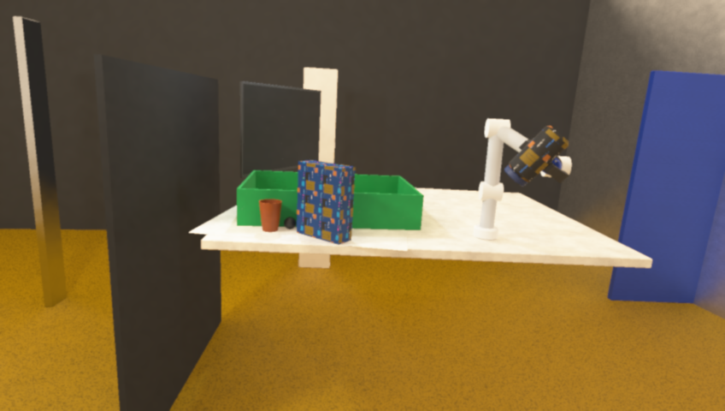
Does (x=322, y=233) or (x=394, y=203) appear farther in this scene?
(x=394, y=203)

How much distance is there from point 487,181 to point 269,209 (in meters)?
0.685

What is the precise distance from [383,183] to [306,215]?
57.2cm

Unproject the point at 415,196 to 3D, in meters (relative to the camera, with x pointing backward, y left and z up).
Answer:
(-1.435, -0.176, 0.030)

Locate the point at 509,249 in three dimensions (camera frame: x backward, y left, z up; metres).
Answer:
(-1.314, -0.441, -0.133)

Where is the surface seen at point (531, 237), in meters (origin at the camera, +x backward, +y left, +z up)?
(-1.460, -0.565, -0.107)

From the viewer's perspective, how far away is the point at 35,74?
7.285 feet

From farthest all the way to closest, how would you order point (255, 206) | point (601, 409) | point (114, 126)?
point (601, 409) > point (255, 206) > point (114, 126)

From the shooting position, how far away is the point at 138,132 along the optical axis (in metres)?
1.328

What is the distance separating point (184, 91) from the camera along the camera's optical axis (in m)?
1.689

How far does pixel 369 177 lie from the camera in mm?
1802

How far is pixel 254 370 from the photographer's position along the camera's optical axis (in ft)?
6.496

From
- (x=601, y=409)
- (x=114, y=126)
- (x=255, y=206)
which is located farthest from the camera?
(x=601, y=409)

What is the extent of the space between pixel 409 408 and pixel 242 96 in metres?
1.413

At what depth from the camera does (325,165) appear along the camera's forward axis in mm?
1246

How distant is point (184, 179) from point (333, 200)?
31.36 inches

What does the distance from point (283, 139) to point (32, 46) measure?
4.626 ft

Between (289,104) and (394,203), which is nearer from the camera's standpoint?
(394,203)

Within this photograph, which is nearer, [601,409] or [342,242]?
[342,242]

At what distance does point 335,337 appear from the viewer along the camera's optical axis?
229.9 centimetres

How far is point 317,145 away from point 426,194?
609 mm

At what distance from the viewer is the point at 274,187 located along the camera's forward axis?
1.768m

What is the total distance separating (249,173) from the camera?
1780mm
